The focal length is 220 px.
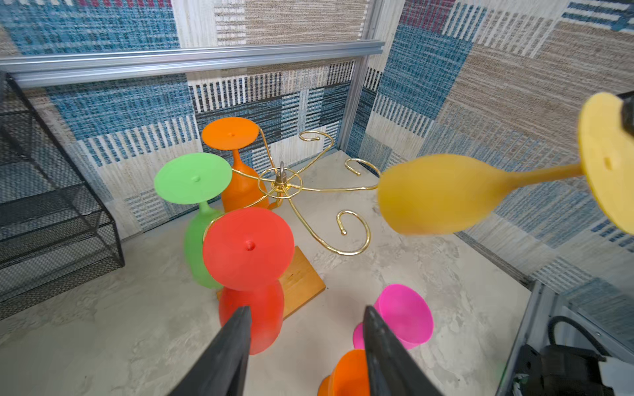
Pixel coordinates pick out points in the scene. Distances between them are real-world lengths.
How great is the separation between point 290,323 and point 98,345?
35.2 cm

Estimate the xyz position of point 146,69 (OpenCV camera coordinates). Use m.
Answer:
(-0.260, -0.188, 0.366)

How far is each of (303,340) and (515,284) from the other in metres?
0.58

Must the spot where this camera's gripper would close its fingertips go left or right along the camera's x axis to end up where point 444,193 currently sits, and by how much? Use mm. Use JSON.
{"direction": "right", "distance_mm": 126}

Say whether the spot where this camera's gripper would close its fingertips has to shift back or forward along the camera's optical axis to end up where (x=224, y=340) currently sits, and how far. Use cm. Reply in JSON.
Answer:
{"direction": "back", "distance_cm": 2.4}

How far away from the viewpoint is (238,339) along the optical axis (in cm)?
7.4

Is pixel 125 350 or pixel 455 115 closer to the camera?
pixel 125 350

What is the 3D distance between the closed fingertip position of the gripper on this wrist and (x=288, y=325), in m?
0.43

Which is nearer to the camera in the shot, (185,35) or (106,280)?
(185,35)

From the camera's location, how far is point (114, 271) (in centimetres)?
50.1

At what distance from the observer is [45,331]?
41.3cm

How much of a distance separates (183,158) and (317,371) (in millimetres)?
420

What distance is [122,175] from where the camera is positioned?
0.50 metres

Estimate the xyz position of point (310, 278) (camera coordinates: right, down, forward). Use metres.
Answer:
(0.014, 0.190, 0.519)

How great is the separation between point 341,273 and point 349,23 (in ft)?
2.20

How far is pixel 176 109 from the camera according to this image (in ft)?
1.62

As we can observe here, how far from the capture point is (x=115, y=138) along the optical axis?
451 millimetres

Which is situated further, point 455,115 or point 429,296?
point 455,115

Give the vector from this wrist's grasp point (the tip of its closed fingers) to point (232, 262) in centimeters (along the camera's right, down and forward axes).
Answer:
(-5.7, 0.3, 8.5)

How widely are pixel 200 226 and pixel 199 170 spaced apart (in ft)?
0.24

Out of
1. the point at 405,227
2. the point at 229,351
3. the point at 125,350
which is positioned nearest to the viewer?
the point at 229,351

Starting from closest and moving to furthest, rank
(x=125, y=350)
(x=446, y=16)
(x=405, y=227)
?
(x=405, y=227), (x=125, y=350), (x=446, y=16)

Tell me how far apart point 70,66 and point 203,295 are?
43.1cm

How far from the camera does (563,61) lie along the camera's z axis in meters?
0.44

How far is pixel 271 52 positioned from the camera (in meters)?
0.48

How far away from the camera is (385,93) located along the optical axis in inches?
29.73

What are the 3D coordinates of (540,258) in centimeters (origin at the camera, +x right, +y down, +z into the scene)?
(62.3, 16.5, 58.5)
